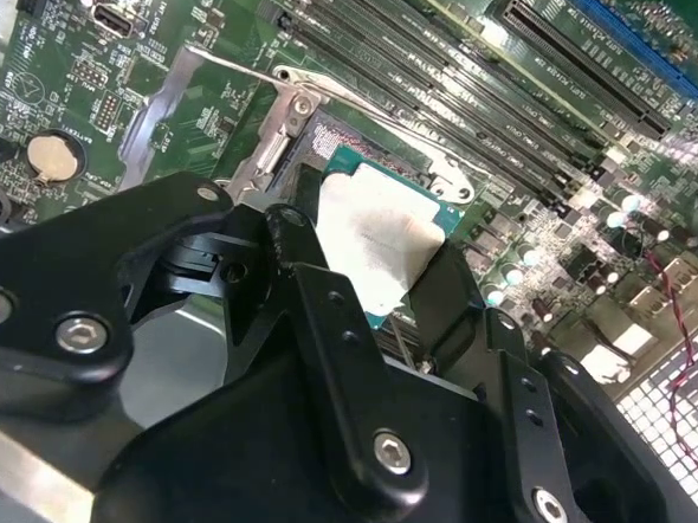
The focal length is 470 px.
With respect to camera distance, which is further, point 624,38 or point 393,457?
point 624,38

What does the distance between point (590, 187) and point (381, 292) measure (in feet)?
0.36

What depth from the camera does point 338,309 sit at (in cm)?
8.5

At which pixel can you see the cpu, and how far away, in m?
(374,246), 0.147 m

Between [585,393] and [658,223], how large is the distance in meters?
0.16

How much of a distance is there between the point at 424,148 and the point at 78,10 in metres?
0.15

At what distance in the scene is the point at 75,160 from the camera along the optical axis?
194mm

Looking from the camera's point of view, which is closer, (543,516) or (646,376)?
(543,516)

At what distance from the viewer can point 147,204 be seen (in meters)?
0.09

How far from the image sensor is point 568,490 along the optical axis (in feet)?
0.24

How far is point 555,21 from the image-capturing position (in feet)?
0.60

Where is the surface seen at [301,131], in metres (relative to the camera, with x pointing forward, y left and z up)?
(0.196, 0.020, 0.055)

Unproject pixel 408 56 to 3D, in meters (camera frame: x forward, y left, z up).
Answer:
(0.184, -0.024, 0.082)

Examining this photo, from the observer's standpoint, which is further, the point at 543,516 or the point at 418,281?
the point at 418,281

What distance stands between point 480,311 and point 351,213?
47mm

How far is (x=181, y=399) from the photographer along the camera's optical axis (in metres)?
0.19

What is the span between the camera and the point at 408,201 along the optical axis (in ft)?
0.46

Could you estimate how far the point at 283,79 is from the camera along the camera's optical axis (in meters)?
0.19
